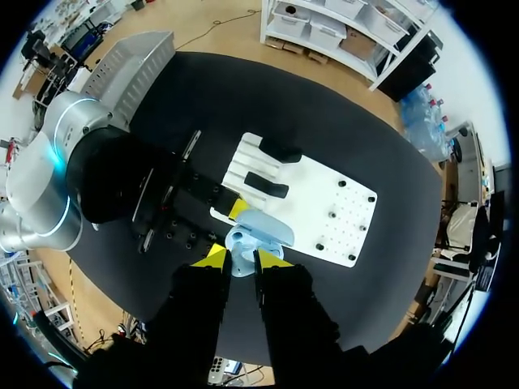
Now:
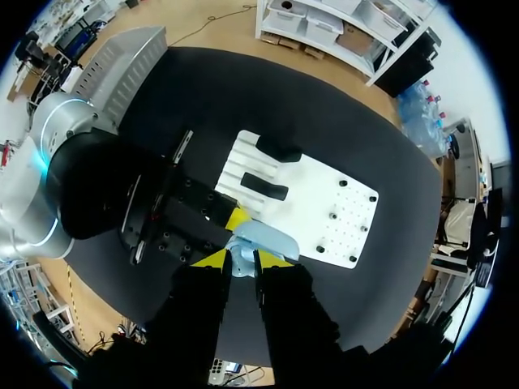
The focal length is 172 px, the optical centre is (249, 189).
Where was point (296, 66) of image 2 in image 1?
[300, 71]
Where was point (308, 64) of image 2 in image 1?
[311, 69]
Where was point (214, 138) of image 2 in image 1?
[220, 139]
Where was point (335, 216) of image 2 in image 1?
[334, 215]
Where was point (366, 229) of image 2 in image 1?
[365, 229]
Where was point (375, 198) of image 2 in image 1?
[374, 199]
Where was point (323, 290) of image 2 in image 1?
[323, 288]
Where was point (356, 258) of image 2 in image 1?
[355, 257]
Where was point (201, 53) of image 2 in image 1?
[208, 58]
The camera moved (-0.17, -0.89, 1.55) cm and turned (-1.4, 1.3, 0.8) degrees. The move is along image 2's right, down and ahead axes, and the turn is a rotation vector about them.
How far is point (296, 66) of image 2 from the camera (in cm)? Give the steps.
Same point in image 1: (300, 71)
Lens distortion: too large to triangulate
Estimated depth ≈ 110.6 cm
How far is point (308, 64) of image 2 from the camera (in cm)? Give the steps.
Same point in image 1: (311, 69)
Lens distortion: too large to triangulate
Estimated depth ≈ 111.2 cm
